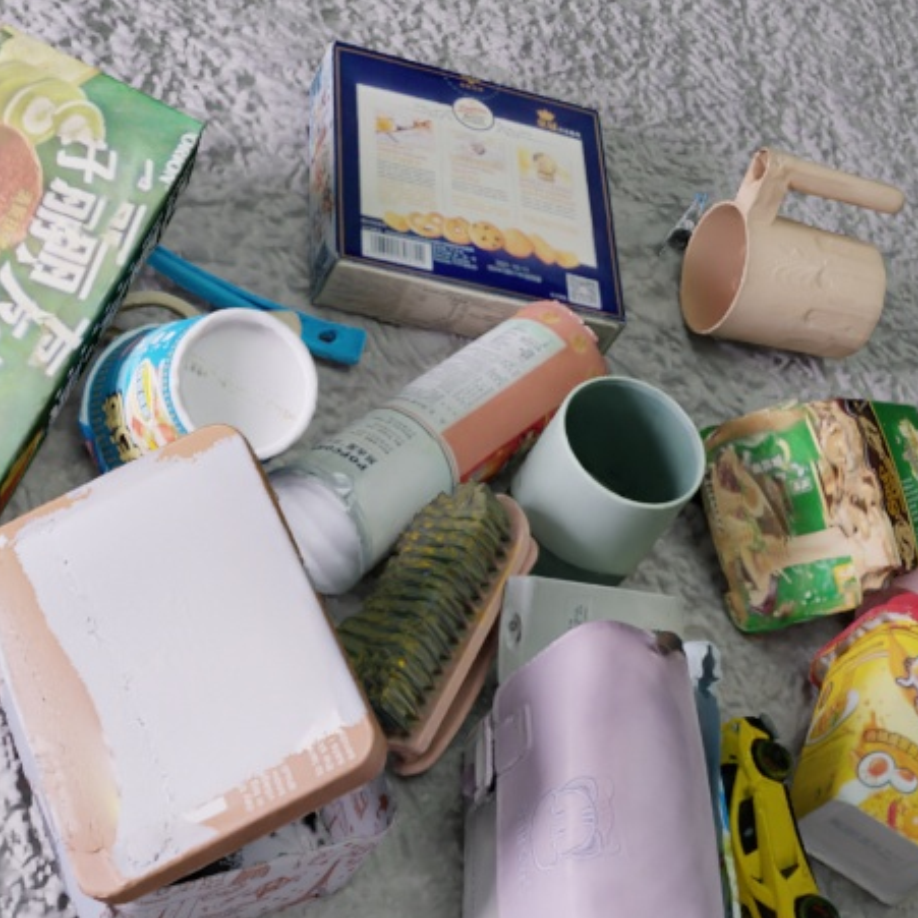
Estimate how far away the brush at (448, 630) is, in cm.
90.9
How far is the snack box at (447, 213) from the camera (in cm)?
111.9
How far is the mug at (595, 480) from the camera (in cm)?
99.3
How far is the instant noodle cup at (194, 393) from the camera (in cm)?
89.2
